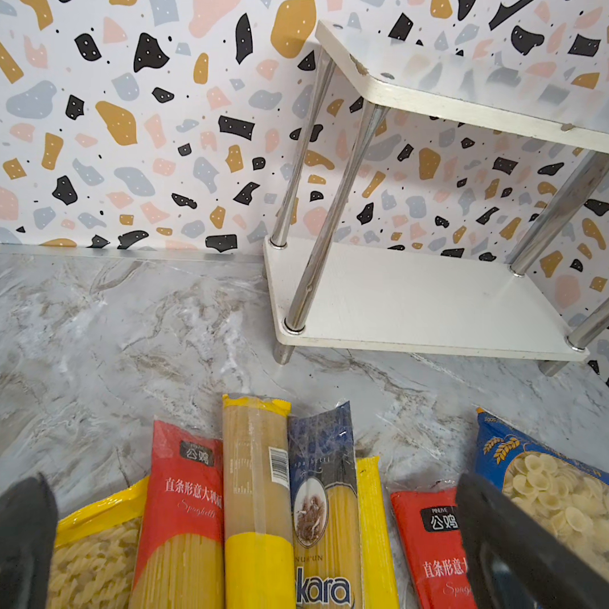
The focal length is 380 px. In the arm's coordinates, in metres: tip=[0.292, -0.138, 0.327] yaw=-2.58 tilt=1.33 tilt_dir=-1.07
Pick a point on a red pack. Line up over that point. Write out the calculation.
Red pack: pixel (427, 519)
Where the gripper would land: below the picture
Offset right in the picture ~ 0.237 m
Offset up in the picture ~ 0.112 m
Picture right, in the arm's axes = (cos(yaw), sin(yaw)) = (cos(-2.58), sin(-2.58)) = (-0.846, -0.533)
Picture up, in the arm's axes = (-sin(yaw), cos(yaw)) = (0.533, -0.846)
Move = offset right * picture right + offset up * picture up = 0.237 * (-0.846, -0.533) + 0.112 * (0.533, -0.846) = (-0.141, -0.221) m
New position = tip + move = (0.292, -0.138) + (-0.141, -0.221) = (0.151, -0.359) m
Distance to move = sqrt((-0.141)**2 + (-0.221)**2) = 0.262 m
Lined up before moving (within 0.02 m)? 0.262 >= 0.02, so no
